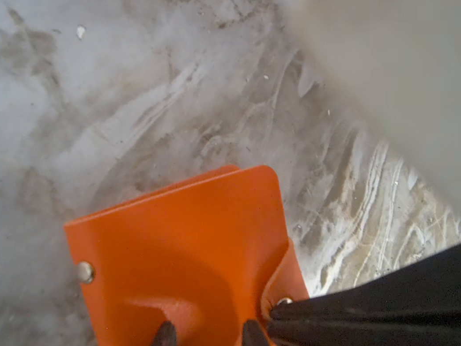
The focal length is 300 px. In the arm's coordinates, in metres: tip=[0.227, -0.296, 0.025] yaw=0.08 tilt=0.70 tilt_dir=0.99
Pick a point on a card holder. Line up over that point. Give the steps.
Card holder: at (180, 237)
Where the gripper would land: (197, 335)
Error right in the image ≈ -0.007 m
Error up in the image ≈ 0.031 m
Image right, in the arm's axes = (cos(yaw), sin(yaw)) = (cos(0.08), sin(0.08)) = (0.997, 0.080)
Image up, in the arm's axes = (-sin(yaw), cos(yaw)) = (-0.080, 0.997)
Move = error right * image right + error up * image up = -0.007 * (0.997, 0.080) + 0.031 * (-0.080, 0.997) = (-0.009, 0.030) m
Goal = tip + move = (0.227, -0.296) + (-0.009, 0.030) = (0.218, -0.266) m
Length of the move = sqrt((-0.009)^2 + 0.030^2) = 0.031 m
Lined up already (within 0.02 m)? 0.031 >= 0.02, so no
